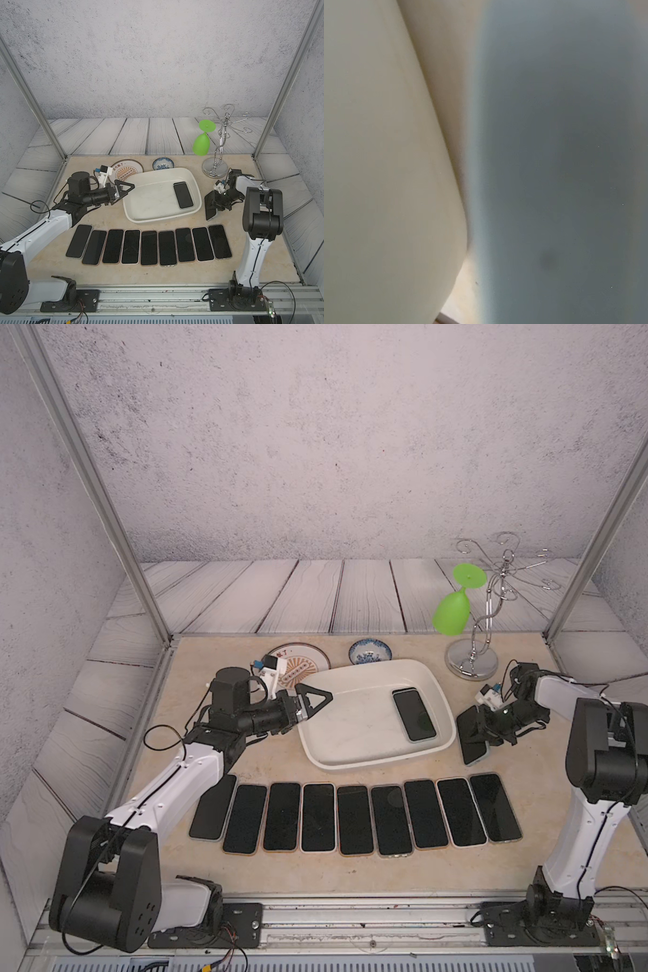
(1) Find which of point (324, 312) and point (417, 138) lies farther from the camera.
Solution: point (417, 138)
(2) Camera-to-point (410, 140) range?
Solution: 0.115 metres
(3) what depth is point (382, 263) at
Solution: 0.110 metres
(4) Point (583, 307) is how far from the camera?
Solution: 0.096 metres
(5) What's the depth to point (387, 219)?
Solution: 0.110 metres
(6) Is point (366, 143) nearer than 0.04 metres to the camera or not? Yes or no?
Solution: no
